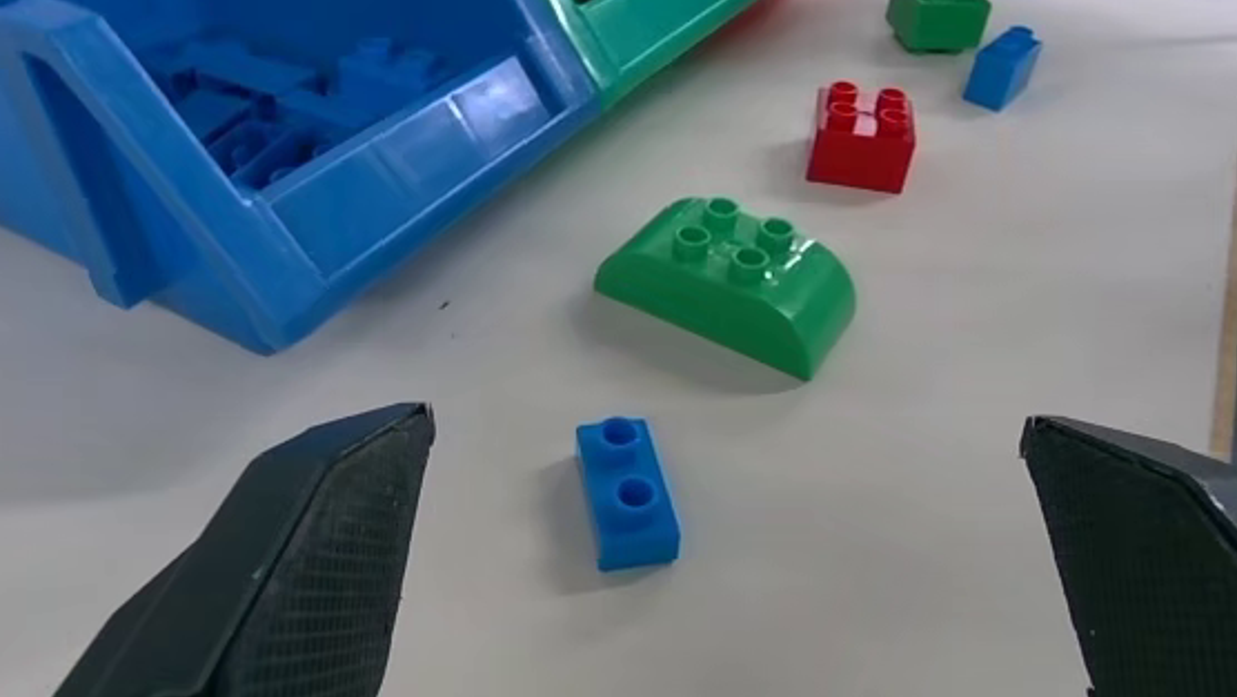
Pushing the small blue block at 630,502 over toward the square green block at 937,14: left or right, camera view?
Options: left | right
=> right
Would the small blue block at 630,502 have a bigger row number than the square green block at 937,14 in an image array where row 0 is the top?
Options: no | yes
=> yes
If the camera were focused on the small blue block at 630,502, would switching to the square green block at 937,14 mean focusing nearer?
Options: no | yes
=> no
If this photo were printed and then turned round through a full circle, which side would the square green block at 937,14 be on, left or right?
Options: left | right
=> right
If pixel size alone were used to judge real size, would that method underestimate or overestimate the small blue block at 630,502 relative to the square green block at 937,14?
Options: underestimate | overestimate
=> overestimate
